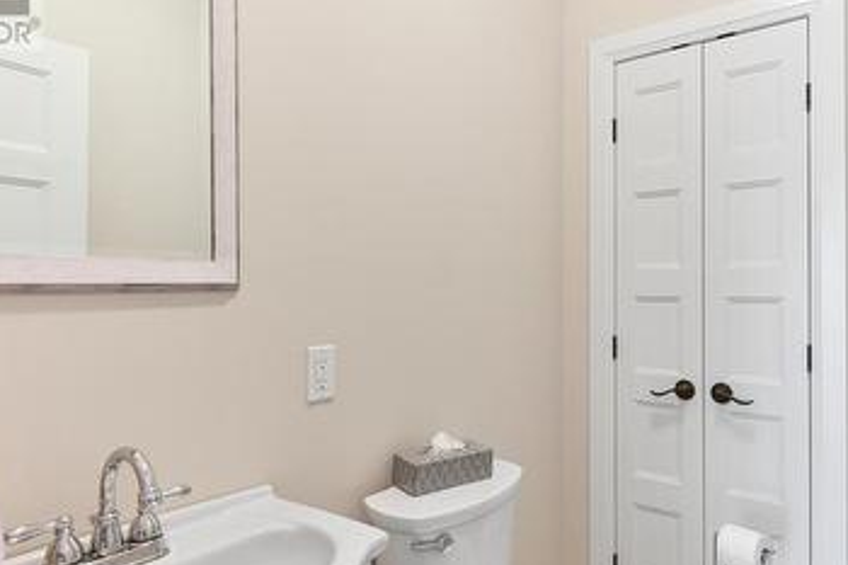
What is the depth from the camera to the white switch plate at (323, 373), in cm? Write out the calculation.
Opposite edges: (321, 344), (320, 403)
Physical span parallel to the image plane ≈ 13.5 cm
Span in the image = √((321 - 320)² + (403 - 344)²) = 59 px
Focal length ≈ 620 px
Distance from the camera = focal length · physical span / span in the image = 620 · 13.5 / 59 = 141.9 cm
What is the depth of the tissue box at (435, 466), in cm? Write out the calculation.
Opposite edges: (390, 477), (494, 459)
Physical span parallel to the image plane ≈ 25.8 cm
Span in the image = √((494 - 390)² + (477 - 459)²) = 106 px
Distance from the camera = focal length · physical span / span in the image = 620 · 25.8 / 106 = 150.9 cm
